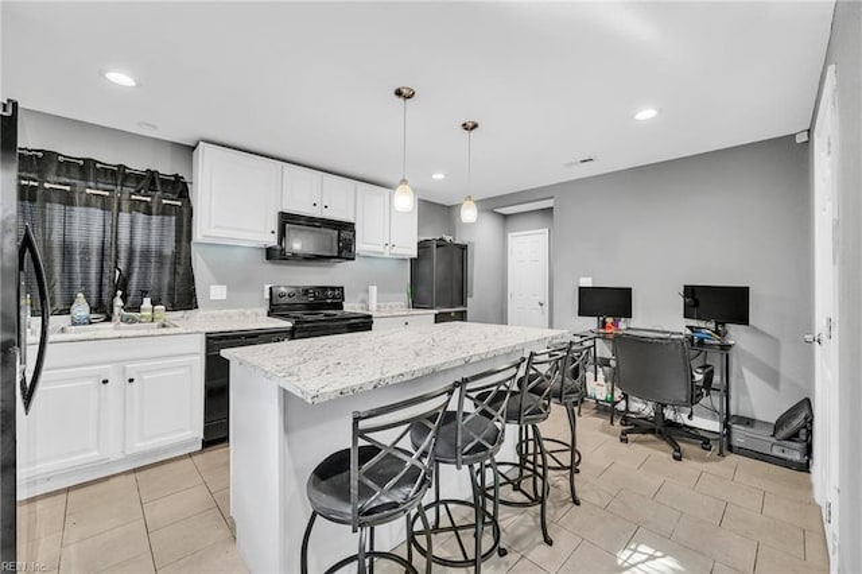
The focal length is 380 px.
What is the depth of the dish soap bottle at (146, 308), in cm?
289.5
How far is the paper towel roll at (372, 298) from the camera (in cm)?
450.8
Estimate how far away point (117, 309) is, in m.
2.822
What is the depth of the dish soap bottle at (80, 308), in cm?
267.4
